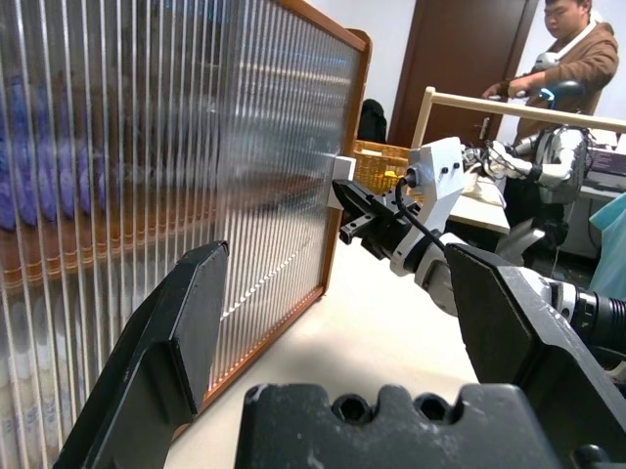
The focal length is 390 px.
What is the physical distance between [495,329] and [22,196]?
0.158m

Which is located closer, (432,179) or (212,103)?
(212,103)

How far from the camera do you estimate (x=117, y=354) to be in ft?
0.217

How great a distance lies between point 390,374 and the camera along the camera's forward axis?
1.259 ft

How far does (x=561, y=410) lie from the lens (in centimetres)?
6.7

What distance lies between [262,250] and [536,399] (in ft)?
0.831

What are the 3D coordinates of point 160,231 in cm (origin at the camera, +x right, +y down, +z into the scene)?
(-8.1, -0.2, 20.6)

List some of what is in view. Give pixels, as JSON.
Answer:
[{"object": "person", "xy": [577, 50]}]

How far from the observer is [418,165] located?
330 millimetres

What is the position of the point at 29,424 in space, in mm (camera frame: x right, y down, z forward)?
(-123, 83, 167)

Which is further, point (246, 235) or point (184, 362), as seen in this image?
point (246, 235)

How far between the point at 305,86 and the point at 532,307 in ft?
0.853

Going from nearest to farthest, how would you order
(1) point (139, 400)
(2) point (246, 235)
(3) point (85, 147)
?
(1) point (139, 400) → (3) point (85, 147) → (2) point (246, 235)

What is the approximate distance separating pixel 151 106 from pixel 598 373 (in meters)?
0.185

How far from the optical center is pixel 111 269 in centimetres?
18.4

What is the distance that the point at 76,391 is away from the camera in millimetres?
184

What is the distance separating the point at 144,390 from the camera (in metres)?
0.065

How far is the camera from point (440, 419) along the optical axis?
60mm
